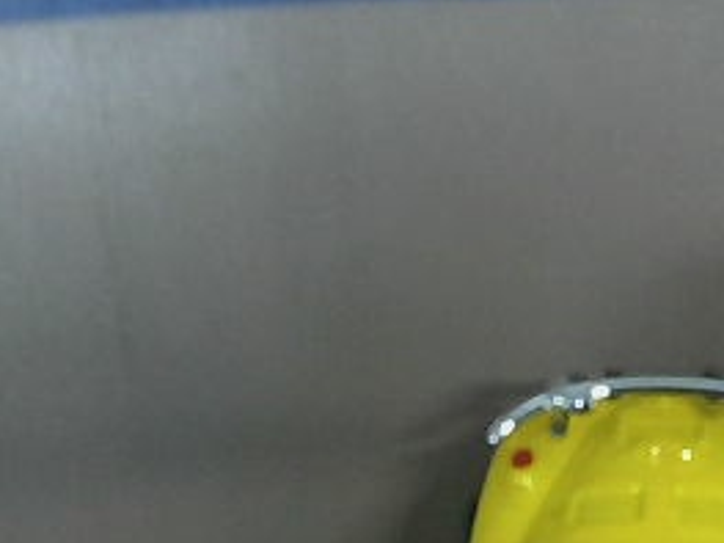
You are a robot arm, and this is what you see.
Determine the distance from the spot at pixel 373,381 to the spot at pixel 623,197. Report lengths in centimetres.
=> around 4.0 centimetres
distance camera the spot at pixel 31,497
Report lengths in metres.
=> around 0.180 metres
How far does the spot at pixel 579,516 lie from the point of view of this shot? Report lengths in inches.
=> around 5.3 inches
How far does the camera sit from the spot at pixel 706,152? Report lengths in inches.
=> around 6.1 inches
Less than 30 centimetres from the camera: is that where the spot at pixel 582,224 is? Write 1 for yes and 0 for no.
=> 1
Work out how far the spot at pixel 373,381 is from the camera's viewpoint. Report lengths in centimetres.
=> around 16.7 centimetres
